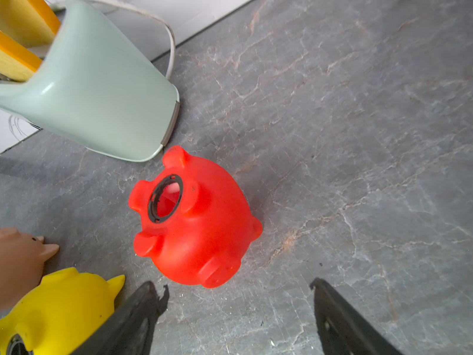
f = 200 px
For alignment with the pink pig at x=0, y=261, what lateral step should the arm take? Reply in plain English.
Best guess: 0.352 m left.
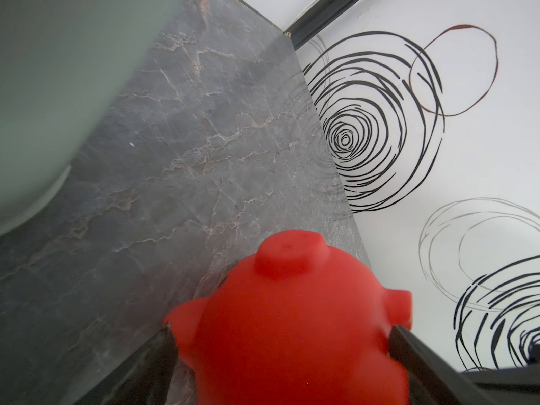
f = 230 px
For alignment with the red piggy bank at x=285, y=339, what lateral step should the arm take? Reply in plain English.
Best guess: 0.002 m right.
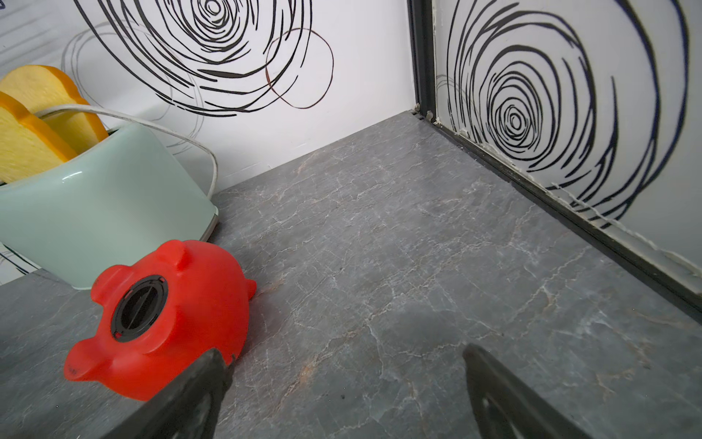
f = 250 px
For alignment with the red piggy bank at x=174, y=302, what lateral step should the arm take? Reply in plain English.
Best guess: 0.117 m left.
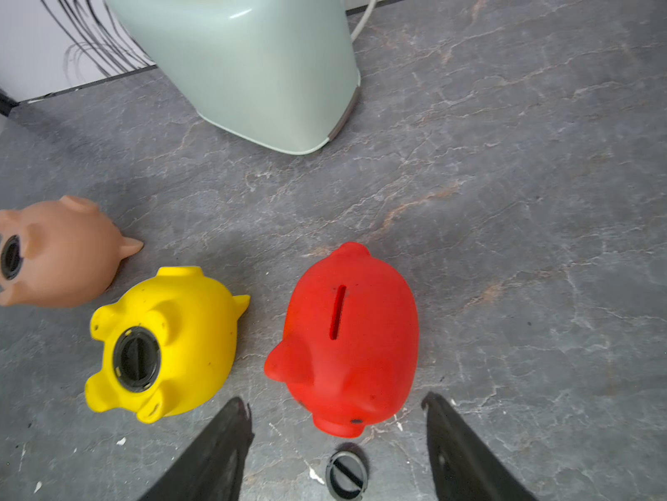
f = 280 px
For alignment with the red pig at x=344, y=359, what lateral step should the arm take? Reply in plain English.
Best guess: 0.005 m right.
